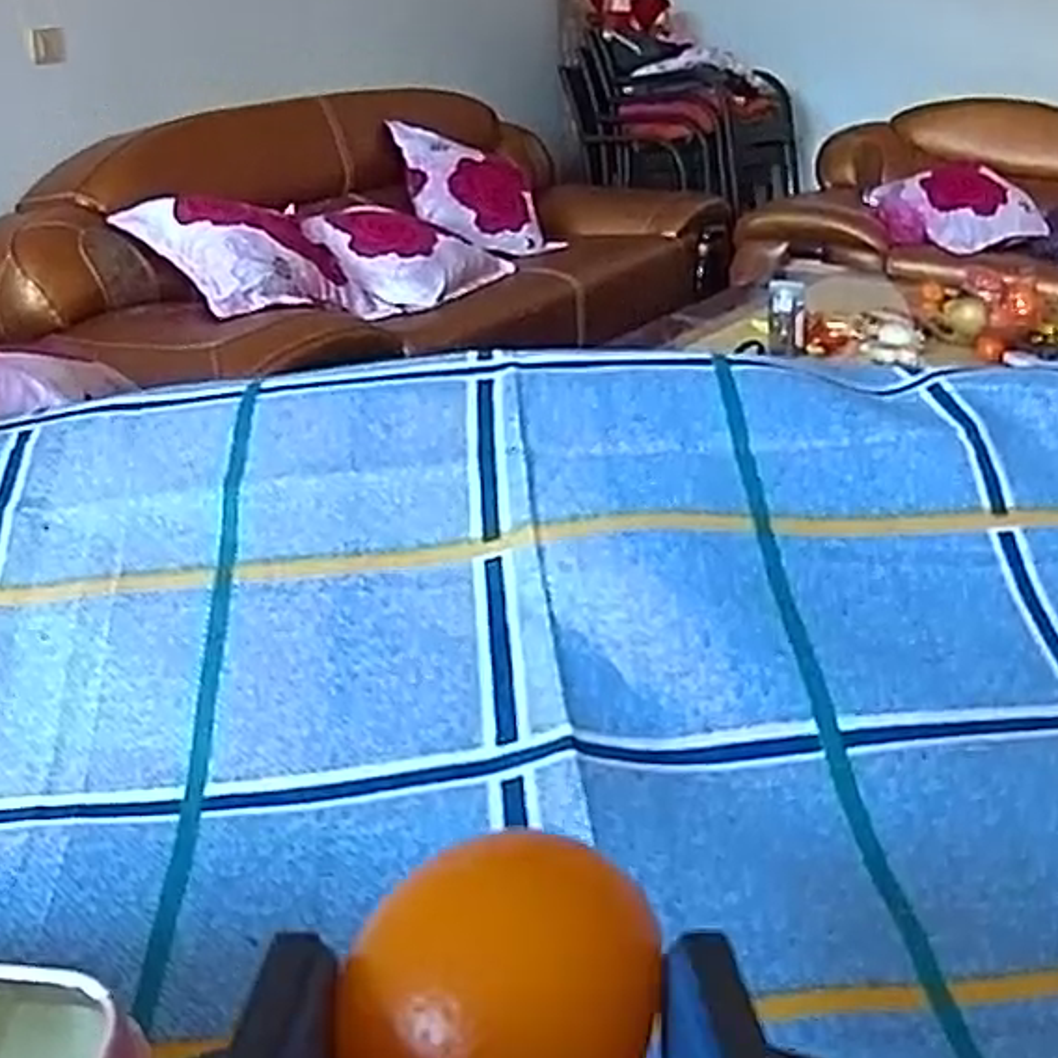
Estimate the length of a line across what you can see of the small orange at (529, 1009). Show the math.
True size ≈ 3.2 cm
Endpoints: (342, 963), (650, 1040)
Size in the image = √((650 − 342)² + (1040 − 963)²) = 317 px
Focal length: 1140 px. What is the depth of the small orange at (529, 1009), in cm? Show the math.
Depth = focal length × true size ÷ size in the image = 1140 × 3.2 ÷ 317 = 11.5 cm
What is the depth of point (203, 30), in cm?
258.8
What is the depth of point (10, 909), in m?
0.239
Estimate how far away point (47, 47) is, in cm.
223.5
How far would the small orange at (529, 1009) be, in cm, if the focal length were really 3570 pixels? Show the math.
Depth = focal length × true size ÷ size in the image = 3570 × 3.2 ÷ 317 = 36.0 cm
